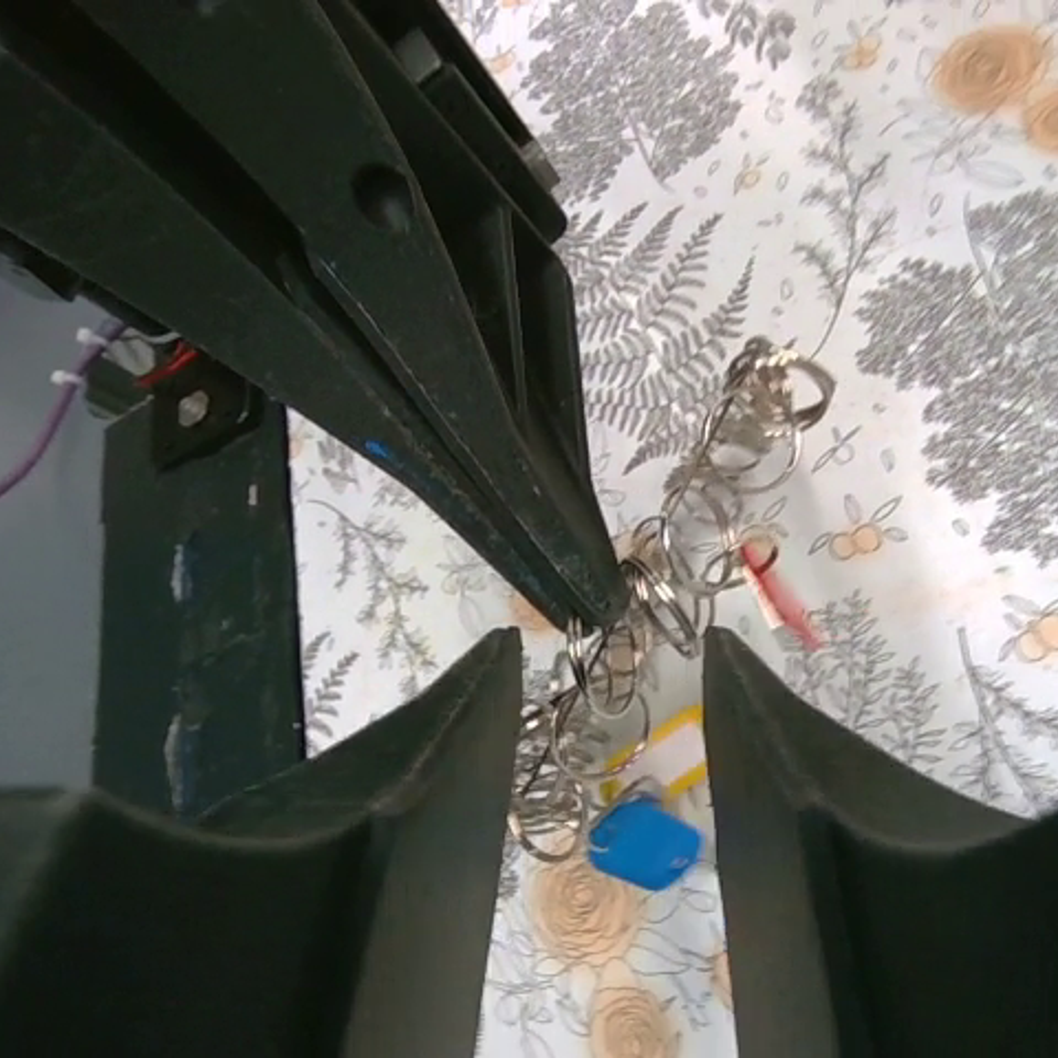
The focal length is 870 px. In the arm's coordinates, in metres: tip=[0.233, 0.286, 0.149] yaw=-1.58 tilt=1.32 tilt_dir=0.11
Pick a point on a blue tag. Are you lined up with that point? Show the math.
Blue tag: at (644, 847)
Spot straight below the gripper: (799, 767)
Gap right in the image ≈ -0.045 m
Gap up in the image ≈ -0.022 m
Image right, in the arm's axes = (cos(yaw), sin(yaw)) = (cos(-1.58), sin(-1.58)) = (-0.009, -1.000)
Image up, in the arm's axes = (-sin(yaw), cos(yaw)) = (1.000, -0.009)
Move = gap right × image right + gap up × image up = -0.045 × (-0.009, -1.000) + (-0.022) × (1.000, -0.009) = (-0.022, 0.045) m
New position = tip + move = (0.233, 0.286) + (-0.022, 0.045) = (0.211, 0.331) m
Distance to move = √((-0.022)² + 0.045²) = 0.050 m
Lined up (within 0.02 m)? 0.050 ≥ 0.02, so no
